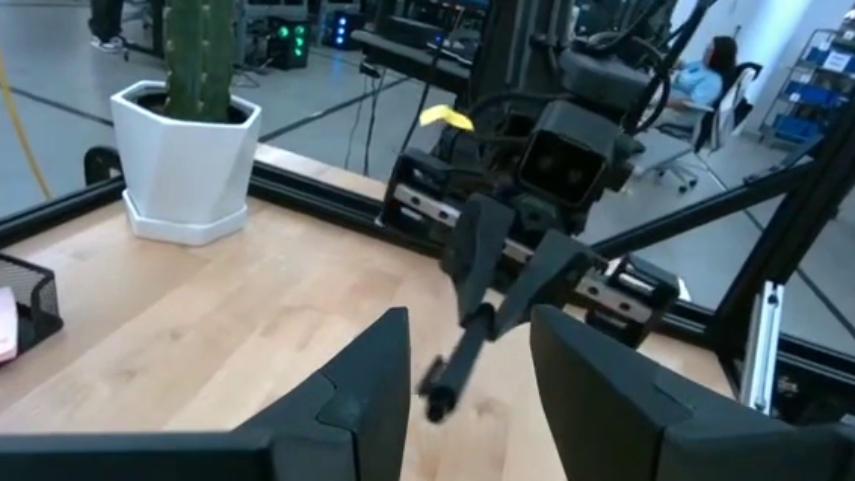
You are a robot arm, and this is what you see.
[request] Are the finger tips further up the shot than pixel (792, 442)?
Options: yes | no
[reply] yes
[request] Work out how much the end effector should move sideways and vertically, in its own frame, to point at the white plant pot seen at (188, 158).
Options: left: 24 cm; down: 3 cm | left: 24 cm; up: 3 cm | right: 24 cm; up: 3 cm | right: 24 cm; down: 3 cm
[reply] left: 24 cm; down: 3 cm
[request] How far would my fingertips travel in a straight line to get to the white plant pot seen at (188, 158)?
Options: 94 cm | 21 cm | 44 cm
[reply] 44 cm
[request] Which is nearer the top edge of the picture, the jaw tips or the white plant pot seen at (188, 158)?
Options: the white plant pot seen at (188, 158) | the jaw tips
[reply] the white plant pot seen at (188, 158)
